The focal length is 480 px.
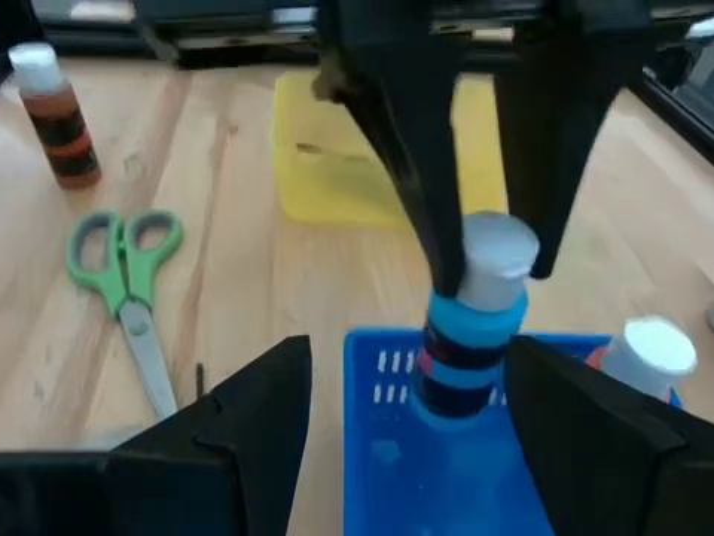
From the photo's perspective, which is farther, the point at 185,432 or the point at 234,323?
the point at 234,323

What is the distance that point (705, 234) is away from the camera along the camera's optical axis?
0.402 m

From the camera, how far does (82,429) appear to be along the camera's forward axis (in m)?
0.238

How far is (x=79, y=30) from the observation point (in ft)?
1.794

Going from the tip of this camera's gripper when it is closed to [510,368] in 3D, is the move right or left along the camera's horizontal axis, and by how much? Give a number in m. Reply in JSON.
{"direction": "right", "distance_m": 0.021}

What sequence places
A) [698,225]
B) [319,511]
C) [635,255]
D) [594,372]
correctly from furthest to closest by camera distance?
1. [698,225]
2. [635,255]
3. [319,511]
4. [594,372]

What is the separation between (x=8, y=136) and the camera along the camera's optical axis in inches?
16.39

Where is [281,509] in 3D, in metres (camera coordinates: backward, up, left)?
(-0.082, -0.042, 0.013)

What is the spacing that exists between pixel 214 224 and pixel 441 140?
0.266 metres

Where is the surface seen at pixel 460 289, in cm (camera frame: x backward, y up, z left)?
(-14.6, -0.7, -3.1)

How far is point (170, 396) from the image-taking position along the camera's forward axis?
251 mm

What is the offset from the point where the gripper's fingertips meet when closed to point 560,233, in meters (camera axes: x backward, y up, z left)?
(-0.037, 0.030, -0.051)

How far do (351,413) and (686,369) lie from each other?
125 mm

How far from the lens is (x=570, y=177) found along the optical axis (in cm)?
14.0

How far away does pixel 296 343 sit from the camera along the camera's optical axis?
101mm

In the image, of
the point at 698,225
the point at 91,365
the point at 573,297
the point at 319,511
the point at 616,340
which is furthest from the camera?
the point at 698,225

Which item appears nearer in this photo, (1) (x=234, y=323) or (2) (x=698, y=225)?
(1) (x=234, y=323)

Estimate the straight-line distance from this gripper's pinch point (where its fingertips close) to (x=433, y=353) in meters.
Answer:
0.056

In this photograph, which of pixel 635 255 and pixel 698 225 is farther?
pixel 698 225

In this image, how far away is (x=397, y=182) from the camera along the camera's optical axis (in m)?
0.140

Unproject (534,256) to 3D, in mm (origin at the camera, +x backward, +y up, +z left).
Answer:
(-141, 3, -52)

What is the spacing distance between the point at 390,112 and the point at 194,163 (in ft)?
1.090

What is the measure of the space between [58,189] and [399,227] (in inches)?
10.42

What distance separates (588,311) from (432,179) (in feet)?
0.814

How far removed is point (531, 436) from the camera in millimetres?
91

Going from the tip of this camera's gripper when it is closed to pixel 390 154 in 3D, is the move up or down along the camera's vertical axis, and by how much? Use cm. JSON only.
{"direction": "up", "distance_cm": 5.1}

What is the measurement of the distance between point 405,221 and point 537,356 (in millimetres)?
292
